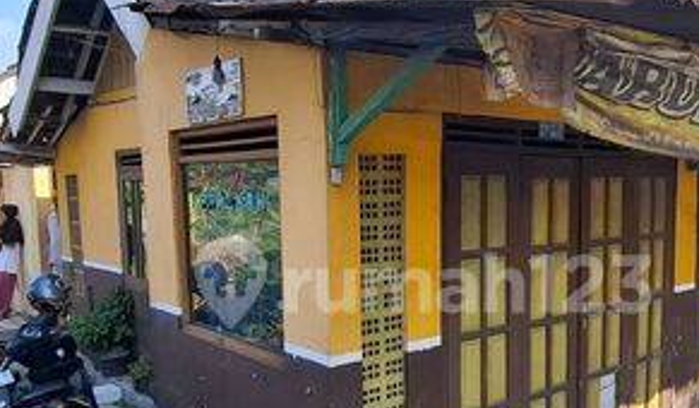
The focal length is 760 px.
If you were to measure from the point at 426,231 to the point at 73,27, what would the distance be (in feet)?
14.0

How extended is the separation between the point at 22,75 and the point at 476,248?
5.19 meters

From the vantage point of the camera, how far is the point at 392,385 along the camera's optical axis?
4344 millimetres

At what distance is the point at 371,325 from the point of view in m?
4.23

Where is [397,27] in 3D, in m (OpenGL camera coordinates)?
(0.23, 0.77, -3.47)

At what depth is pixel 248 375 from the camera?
4719 millimetres

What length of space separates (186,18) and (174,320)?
247cm

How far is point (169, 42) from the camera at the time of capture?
17.7ft

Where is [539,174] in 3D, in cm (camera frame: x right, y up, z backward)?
(133, 20, -517)

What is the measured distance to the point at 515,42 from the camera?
3126 mm

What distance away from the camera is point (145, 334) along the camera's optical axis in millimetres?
7966

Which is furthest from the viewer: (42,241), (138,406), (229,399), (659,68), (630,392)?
(42,241)

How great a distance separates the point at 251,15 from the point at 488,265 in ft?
7.43

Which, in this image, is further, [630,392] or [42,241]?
[42,241]

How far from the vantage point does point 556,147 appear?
5264 mm

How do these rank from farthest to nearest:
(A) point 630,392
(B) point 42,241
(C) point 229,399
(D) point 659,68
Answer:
(B) point 42,241 → (A) point 630,392 → (C) point 229,399 → (D) point 659,68

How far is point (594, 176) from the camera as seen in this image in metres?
5.57

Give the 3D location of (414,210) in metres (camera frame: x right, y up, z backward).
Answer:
(0.39, -0.04, -4.34)

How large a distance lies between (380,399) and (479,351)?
89 cm

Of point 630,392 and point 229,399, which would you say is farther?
point 630,392

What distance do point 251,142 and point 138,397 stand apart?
3.70m

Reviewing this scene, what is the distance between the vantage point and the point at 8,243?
36.2 ft

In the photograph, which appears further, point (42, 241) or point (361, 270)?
point (42, 241)
